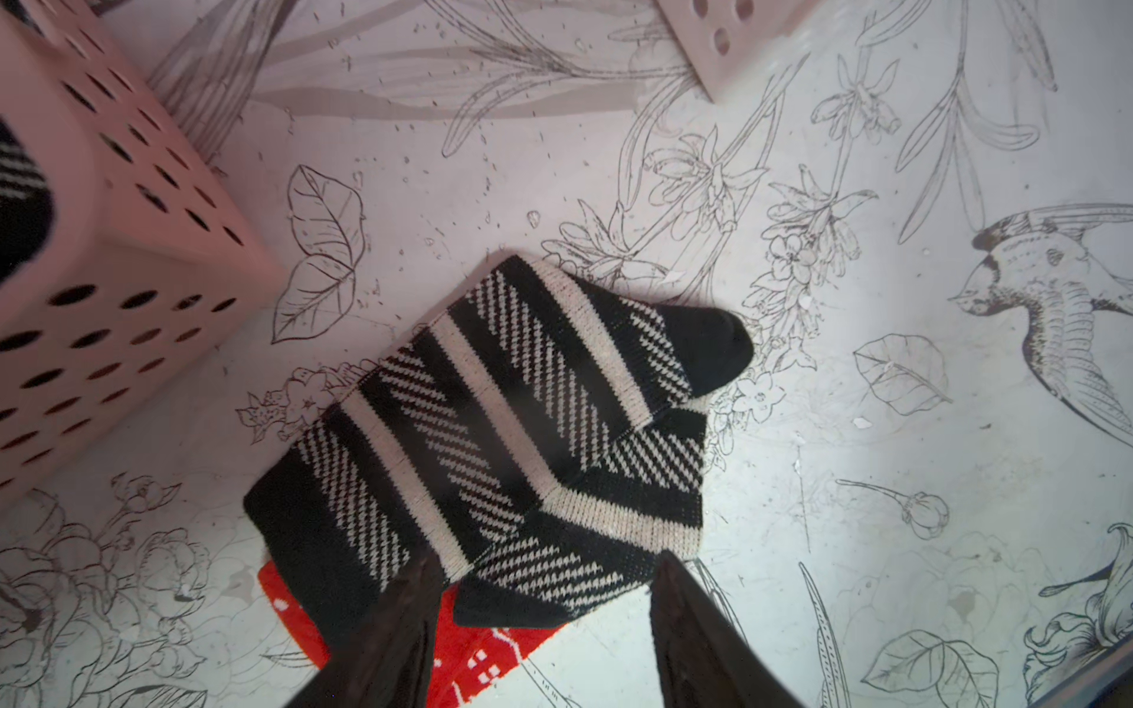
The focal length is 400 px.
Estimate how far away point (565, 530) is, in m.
0.142
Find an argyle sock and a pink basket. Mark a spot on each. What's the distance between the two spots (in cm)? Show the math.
Argyle sock: at (549, 364), depth ≈ 14.5 cm
Pink basket: at (151, 271), depth ≈ 9.5 cm
Offset across the image ≈ 9.8 cm
Depth offset = 14.5 − 9.5 = 5.0 cm
Straight-line distance = √(offset across the image² + depth offset²) = √(9.8² + 5.0²) = 11.0 cm
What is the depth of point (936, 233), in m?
0.175
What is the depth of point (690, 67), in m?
0.167
